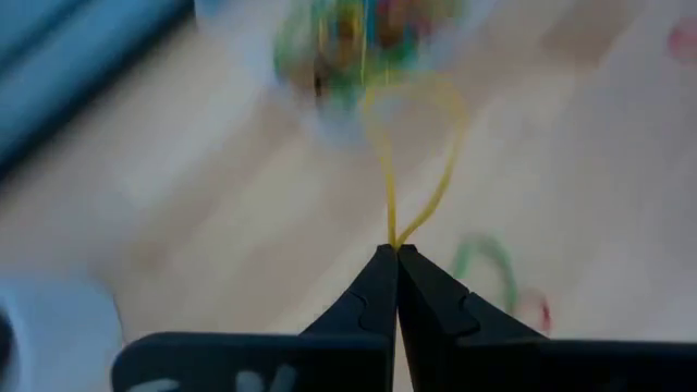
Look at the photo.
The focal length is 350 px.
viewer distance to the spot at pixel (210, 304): 25.5 cm.
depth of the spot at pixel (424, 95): 28.5 cm.
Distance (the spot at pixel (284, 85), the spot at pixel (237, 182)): 8.9 cm.
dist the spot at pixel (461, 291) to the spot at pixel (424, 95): 23.9 cm.
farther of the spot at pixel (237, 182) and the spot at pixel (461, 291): The spot at pixel (237, 182).
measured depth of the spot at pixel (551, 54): 28.8 cm.
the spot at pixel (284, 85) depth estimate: 29.0 cm.
